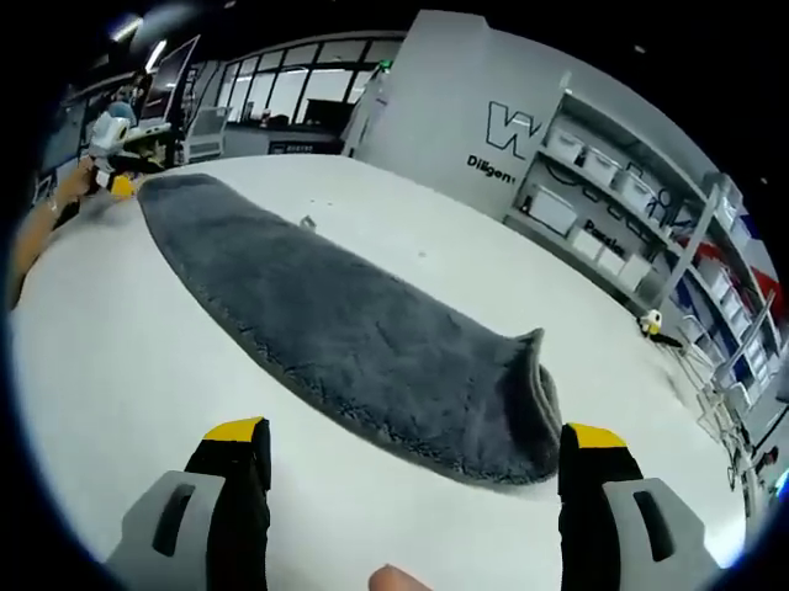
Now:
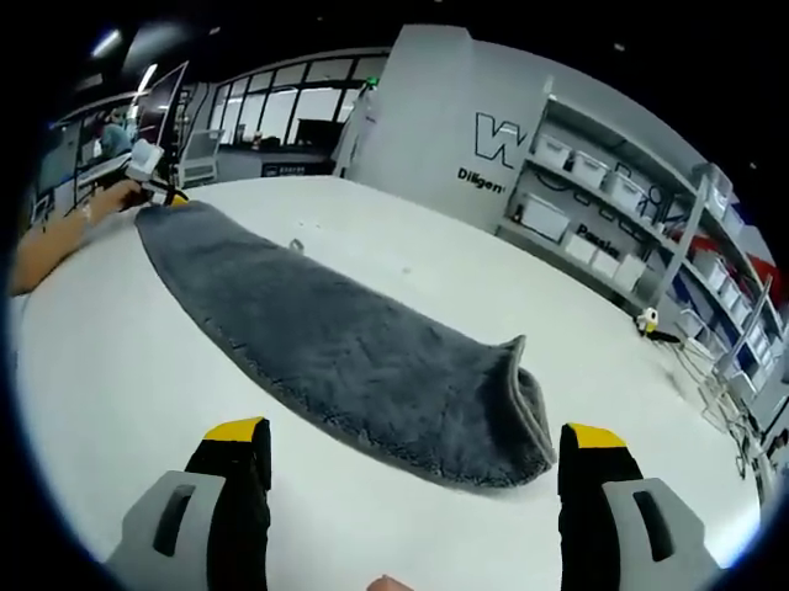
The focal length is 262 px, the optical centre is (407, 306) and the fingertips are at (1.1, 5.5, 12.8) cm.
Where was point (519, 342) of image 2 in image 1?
[538, 335]
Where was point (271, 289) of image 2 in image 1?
[284, 269]
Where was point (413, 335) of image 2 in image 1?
[432, 323]
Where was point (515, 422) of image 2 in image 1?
[536, 419]
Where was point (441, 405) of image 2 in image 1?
[464, 399]
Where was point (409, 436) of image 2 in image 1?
[432, 431]
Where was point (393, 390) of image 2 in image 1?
[414, 382]
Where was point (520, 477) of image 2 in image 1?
[539, 474]
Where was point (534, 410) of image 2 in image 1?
[551, 407]
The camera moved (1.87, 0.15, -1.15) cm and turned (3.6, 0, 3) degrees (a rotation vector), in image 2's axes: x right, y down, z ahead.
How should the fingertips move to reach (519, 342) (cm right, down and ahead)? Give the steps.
Same point in image 1: (538, 335)
Lens distortion: too large to triangulate
Depth ≈ 24.2 cm
Right of the camera ≈ 11.1 cm
Down from the camera ≈ 3.7 cm
From the fingertips = (right, down, depth) - fingertips = (11.1, 3.7, 24.2) - (1.1, 5.5, 12.8) = (10.0, -1.8, 11.4) cm
Between the fingers? no
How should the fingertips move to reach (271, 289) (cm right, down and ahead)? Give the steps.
Same point in image 1: (284, 269)
Lens distortion: too large to triangulate
Depth ≈ 24.9 cm
Right of the camera ≈ -14.4 cm
Down from the camera ≈ -1.7 cm
From the fingertips = (right, down, depth) - fingertips = (-14.4, -1.7, 24.9) - (1.1, 5.5, 12.8) = (-15.5, -7.2, 12.1) cm
Between the fingers? no
